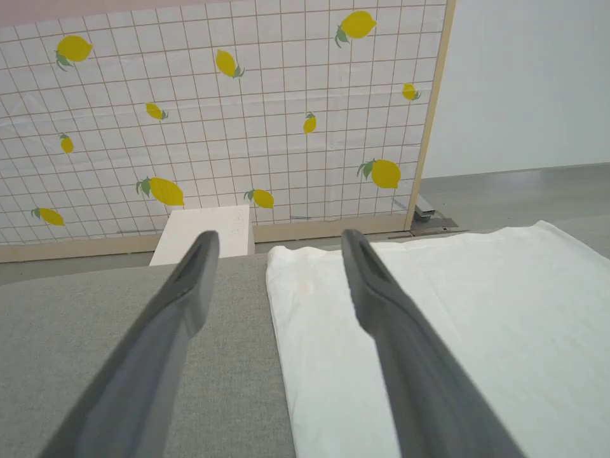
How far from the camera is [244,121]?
0.702 meters

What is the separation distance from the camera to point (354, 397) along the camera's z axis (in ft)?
0.736

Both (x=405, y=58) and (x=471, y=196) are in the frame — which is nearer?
(x=405, y=58)

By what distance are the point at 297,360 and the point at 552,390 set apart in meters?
0.176

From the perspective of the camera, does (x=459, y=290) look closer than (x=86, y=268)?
Yes

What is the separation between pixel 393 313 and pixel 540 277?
316mm

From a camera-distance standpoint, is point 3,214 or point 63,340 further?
point 3,214

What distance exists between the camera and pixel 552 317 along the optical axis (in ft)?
0.927

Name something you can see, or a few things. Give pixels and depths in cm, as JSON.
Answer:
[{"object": "lemon-patterned tiled panel", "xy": [180, 114], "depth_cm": 66.9}]

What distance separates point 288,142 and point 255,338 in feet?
1.862

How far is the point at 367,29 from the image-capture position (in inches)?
24.90

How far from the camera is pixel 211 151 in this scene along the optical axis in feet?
2.391

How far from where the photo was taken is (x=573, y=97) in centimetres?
98.1

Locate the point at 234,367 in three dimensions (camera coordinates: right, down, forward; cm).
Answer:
(-5.5, 10.8, 24.2)

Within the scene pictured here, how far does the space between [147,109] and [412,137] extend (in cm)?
62.1

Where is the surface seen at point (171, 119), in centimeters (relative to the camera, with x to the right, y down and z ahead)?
(-30.1, -24.9, 67.2)

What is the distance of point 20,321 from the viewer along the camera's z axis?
27.6 cm

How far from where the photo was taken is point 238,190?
0.803 meters
